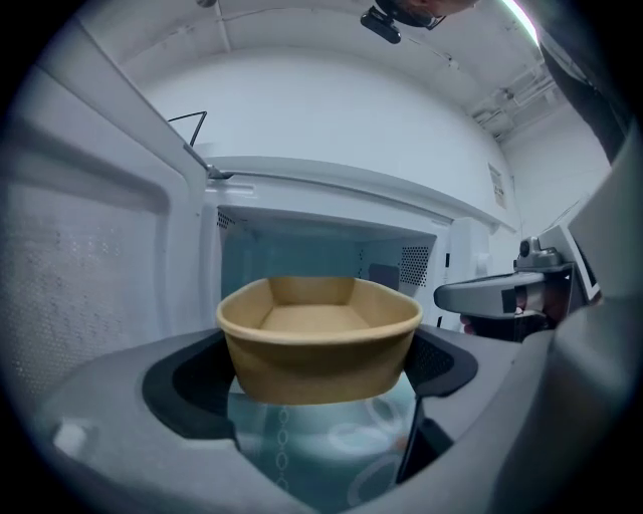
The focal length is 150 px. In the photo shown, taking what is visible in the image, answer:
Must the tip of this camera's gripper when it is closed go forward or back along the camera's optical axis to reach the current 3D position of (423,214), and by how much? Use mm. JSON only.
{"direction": "forward", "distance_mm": 71}

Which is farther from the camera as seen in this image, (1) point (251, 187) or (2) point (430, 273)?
(2) point (430, 273)

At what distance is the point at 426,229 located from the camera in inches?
7.27

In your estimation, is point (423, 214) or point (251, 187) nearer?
point (251, 187)

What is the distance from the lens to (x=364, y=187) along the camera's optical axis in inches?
39.99

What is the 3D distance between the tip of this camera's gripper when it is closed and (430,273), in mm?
192

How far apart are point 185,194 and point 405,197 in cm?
131.5

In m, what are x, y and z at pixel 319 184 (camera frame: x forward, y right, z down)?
(0.141, -0.002, -0.070)

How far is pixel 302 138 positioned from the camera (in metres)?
0.801

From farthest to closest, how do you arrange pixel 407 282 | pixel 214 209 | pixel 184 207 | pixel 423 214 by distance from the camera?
pixel 407 282
pixel 423 214
pixel 214 209
pixel 184 207

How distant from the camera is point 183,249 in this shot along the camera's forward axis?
0.275ft

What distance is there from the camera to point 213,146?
710 millimetres

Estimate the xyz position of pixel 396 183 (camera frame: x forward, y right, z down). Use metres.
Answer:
(0.963, 0.535, -0.518)

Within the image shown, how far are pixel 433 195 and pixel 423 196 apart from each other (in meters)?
0.084

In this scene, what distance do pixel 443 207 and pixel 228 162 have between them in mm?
1749

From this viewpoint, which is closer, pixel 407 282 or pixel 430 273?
pixel 430 273

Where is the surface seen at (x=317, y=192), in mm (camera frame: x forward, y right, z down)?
(142, -4, -62)

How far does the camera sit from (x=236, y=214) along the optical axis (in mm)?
149

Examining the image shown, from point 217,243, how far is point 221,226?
18 millimetres

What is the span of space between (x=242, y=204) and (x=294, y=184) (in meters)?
0.052

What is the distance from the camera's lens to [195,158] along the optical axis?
7.9 cm

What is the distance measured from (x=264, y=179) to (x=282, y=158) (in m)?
0.849

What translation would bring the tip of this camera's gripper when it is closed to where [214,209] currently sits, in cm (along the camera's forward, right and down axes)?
(0.7, -10.5, -9.5)

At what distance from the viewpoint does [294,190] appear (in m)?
0.137

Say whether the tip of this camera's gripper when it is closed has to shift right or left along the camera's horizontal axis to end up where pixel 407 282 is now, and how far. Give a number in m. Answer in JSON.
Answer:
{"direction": "right", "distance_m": 0.148}

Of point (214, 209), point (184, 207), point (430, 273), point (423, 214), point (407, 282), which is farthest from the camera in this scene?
point (407, 282)

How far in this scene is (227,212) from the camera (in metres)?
0.136
